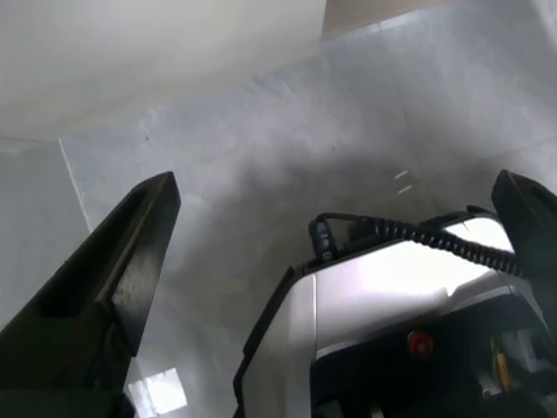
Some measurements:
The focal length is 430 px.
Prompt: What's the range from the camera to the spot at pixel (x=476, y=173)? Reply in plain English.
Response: Close to 687 mm.

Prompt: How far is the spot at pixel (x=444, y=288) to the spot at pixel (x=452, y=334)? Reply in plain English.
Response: It comes to 58 mm.

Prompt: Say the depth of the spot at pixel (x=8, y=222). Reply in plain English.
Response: About 548 mm from the camera.

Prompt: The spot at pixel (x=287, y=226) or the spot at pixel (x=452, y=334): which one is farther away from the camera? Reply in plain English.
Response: It would be the spot at pixel (x=287, y=226).

